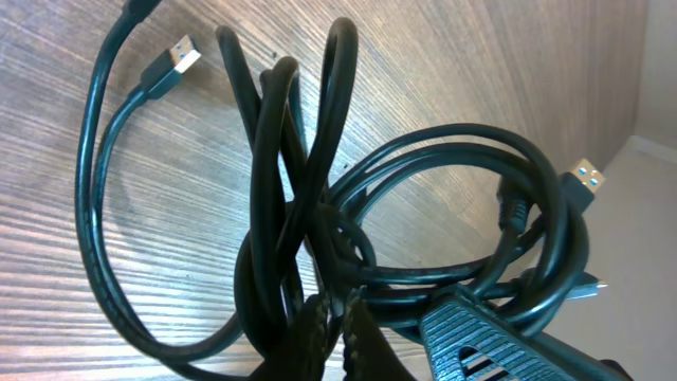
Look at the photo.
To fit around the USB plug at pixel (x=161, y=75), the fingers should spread 1.5 centimeters.
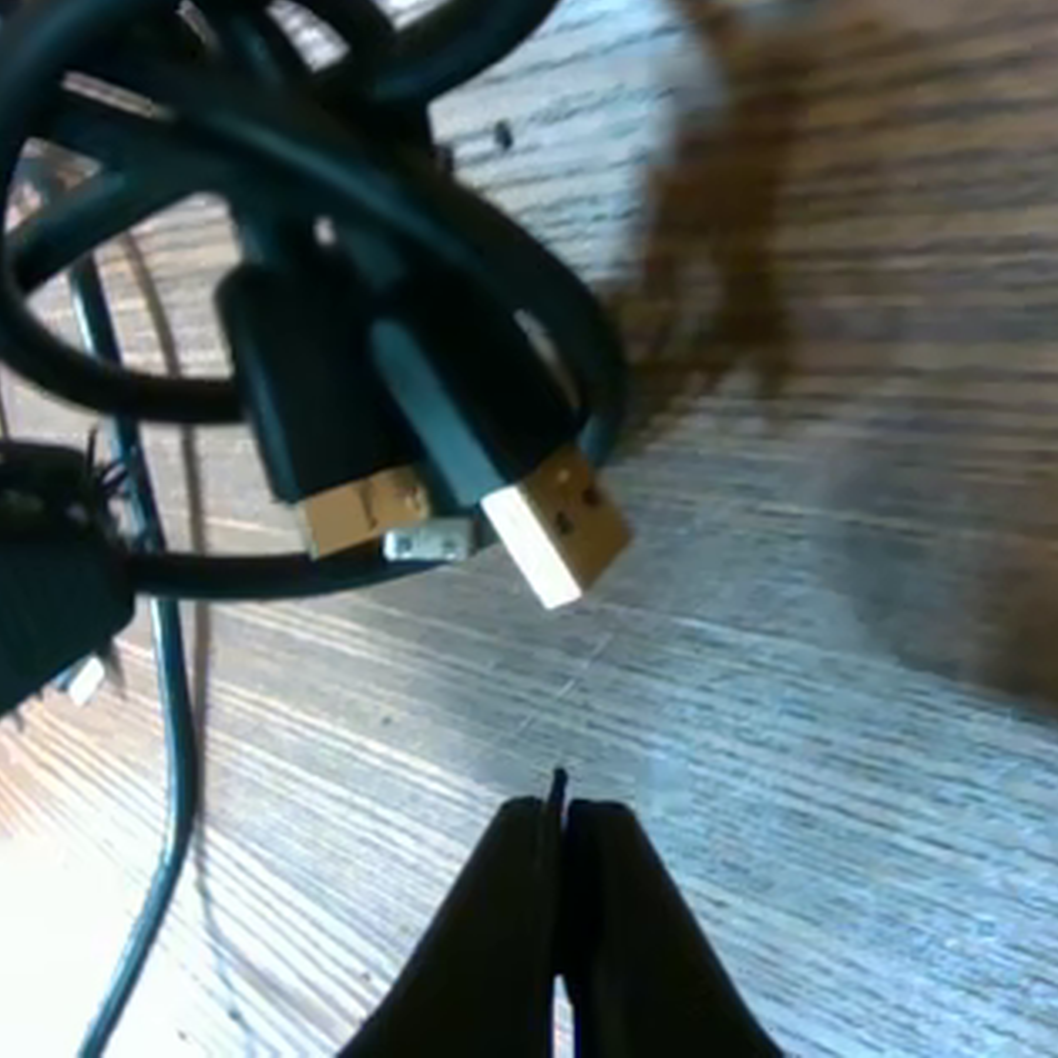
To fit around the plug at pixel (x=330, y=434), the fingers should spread 1.1 centimeters.
